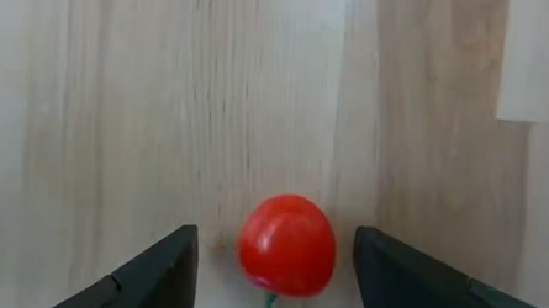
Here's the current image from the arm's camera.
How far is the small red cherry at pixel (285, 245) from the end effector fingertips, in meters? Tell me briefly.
The small red cherry at pixel (285, 245) lies roughly 0.014 m from the fingertips.
